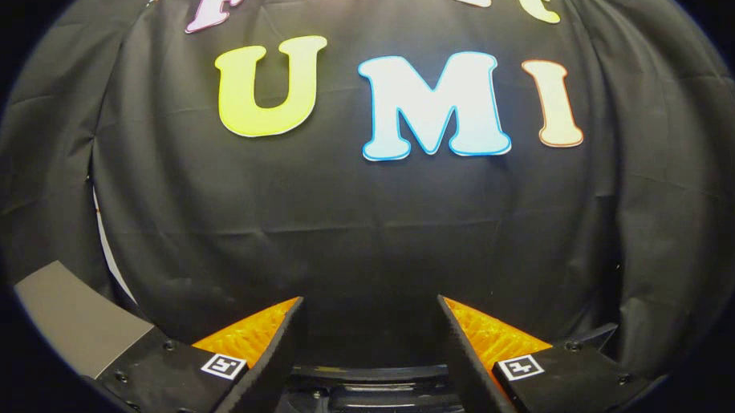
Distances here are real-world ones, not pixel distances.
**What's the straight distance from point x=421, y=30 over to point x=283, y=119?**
17.8 in.

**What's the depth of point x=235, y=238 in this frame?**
25.4 in.

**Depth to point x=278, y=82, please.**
23.2 in.

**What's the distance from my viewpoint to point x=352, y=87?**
22.8 in.

